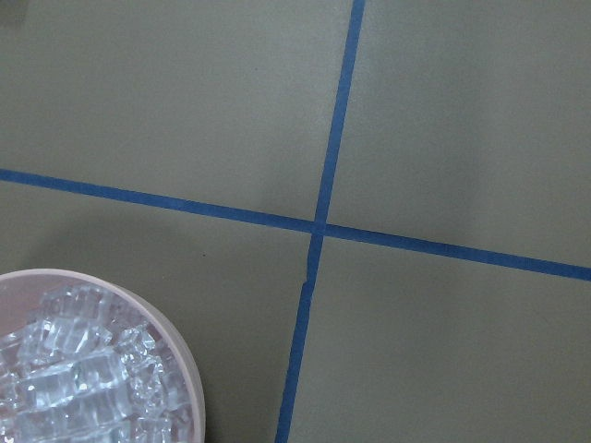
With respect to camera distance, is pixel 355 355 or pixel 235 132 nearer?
pixel 355 355

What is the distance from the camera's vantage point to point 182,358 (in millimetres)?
251

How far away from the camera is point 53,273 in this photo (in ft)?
0.853

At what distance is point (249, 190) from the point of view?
0.358 m

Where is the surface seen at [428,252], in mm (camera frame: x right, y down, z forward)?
(106, 26, 343)

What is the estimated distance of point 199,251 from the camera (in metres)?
0.356

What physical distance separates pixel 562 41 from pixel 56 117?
0.437m

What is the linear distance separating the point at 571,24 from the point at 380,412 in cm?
35.4

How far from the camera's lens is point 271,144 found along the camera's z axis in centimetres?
36.1

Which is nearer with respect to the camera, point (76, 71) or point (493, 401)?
point (493, 401)

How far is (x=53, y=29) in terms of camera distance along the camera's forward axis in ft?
1.265

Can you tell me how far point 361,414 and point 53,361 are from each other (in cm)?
22.8

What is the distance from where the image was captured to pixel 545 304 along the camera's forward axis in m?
0.333

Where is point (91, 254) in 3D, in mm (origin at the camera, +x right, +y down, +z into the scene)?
(-173, 29, 362)

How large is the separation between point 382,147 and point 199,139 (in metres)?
0.156

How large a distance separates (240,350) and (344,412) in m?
0.095

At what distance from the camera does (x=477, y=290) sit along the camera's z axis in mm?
338

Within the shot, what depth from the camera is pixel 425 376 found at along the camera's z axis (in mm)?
334

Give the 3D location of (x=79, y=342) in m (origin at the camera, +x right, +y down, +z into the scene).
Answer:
(-0.148, 0.084, 0.291)

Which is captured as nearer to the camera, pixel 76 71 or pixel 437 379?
pixel 437 379

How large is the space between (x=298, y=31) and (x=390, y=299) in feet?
0.786
